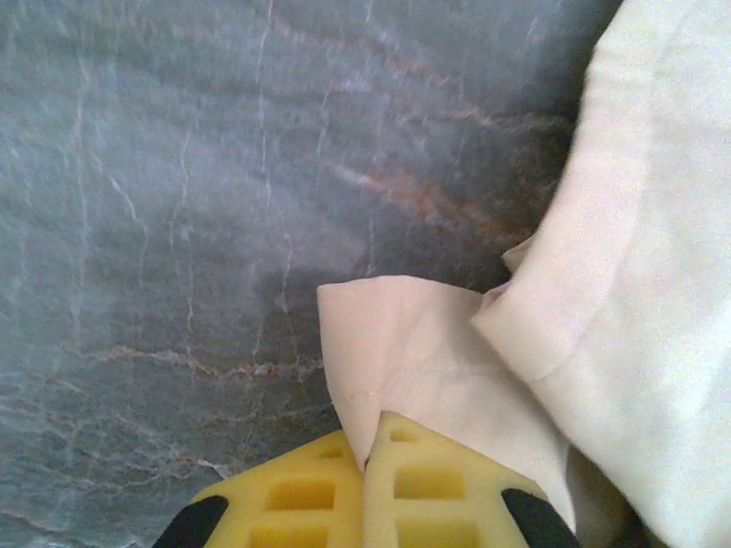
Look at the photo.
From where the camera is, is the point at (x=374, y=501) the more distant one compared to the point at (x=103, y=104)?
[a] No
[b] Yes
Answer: [a] No
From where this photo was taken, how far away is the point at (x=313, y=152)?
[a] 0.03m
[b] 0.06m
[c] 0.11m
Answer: [c] 0.11m
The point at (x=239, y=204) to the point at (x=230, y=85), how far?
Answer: 0.03m
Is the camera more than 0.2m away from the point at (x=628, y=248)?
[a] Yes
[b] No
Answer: [b] No
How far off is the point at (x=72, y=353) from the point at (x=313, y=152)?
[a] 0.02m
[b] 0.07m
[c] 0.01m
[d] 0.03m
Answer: [b] 0.07m
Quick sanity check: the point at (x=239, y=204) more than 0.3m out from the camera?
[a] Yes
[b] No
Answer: [b] No
